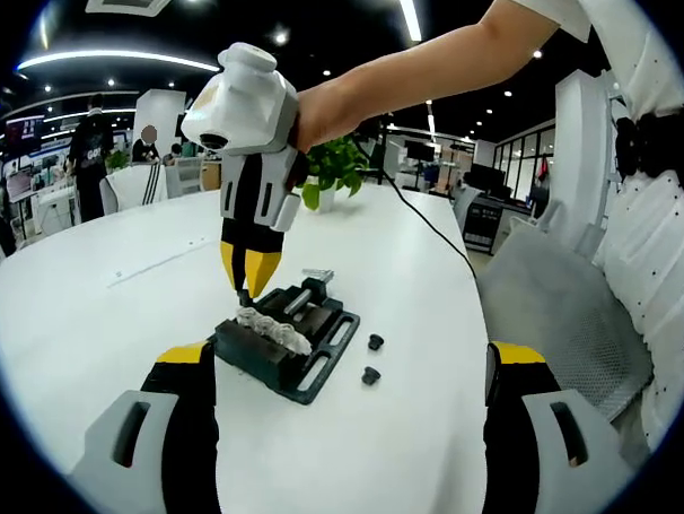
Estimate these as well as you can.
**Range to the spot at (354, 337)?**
It's 294 millimeters away.

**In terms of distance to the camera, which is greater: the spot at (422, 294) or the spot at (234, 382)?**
The spot at (422, 294) is farther.

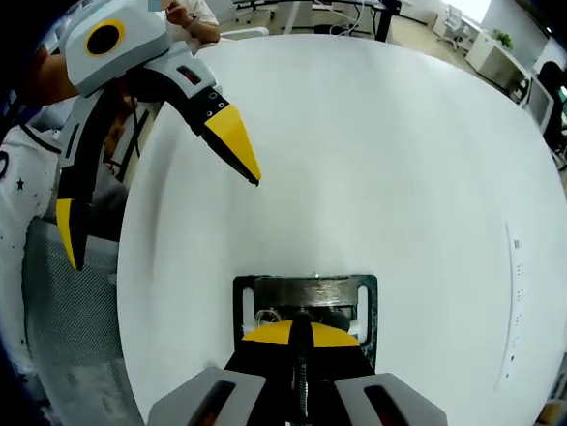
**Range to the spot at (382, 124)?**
It's 238 millimeters away.

